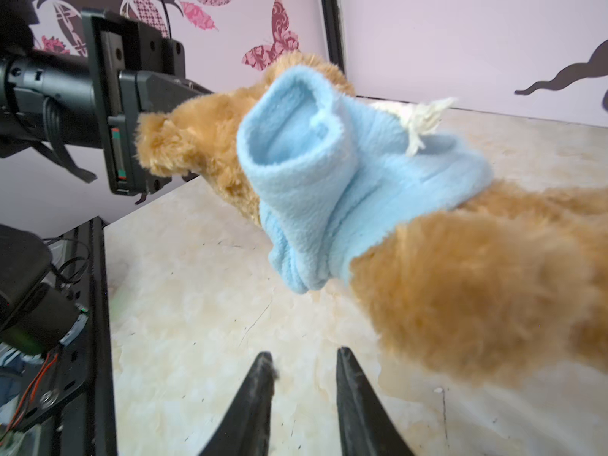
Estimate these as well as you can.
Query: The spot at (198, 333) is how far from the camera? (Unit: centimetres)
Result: 29.5 cm
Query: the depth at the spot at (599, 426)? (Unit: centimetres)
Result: 17.3 cm
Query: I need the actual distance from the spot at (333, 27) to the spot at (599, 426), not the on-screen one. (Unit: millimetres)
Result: 832 mm
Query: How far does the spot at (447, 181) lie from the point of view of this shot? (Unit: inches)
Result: 3.2 in
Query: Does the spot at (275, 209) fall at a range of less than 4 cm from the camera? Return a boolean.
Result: False
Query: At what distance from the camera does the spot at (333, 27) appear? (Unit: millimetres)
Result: 689 mm
